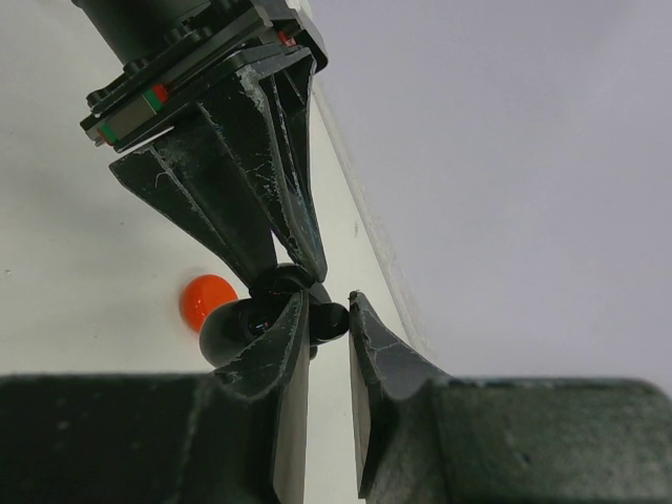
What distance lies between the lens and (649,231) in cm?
49.6

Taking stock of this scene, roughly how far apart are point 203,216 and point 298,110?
0.229 ft

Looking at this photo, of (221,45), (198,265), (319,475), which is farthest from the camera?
(319,475)

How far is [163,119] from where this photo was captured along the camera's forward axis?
0.14m

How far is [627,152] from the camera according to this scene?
0.50 meters

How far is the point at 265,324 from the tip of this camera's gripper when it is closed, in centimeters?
2.8

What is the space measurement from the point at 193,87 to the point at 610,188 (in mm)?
547

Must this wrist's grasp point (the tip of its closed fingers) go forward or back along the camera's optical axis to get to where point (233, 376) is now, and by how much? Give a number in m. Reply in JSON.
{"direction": "back", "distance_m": 0.075}

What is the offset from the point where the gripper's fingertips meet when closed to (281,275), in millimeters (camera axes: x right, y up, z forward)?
(-20, 8, 13)

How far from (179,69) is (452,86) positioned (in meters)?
0.54

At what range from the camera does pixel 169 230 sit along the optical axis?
324mm

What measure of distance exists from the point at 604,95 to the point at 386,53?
308 mm

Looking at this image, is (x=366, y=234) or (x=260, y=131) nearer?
(x=260, y=131)

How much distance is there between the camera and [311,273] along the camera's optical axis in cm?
16.1

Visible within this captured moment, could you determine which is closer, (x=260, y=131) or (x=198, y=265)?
(x=260, y=131)

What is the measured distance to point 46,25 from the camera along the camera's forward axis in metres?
0.30

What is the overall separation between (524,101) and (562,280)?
0.25m

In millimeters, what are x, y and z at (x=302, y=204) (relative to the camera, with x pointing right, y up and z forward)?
(-13, 20, 168)

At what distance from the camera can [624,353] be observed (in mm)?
520

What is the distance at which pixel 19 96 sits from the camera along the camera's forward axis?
260mm

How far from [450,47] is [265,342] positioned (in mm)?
614

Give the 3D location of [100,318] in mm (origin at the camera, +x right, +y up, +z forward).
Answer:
(-145, -40, 251)

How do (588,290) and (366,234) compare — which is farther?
(366,234)

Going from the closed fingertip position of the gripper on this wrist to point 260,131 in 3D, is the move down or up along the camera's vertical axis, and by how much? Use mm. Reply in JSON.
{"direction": "up", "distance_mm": 57}

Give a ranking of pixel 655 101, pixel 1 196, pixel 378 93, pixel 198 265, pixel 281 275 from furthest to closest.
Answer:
pixel 378 93 → pixel 655 101 → pixel 198 265 → pixel 1 196 → pixel 281 275

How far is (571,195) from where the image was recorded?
0.53 m

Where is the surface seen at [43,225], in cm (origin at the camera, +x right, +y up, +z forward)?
(-17.5, 1.7, 24.3)
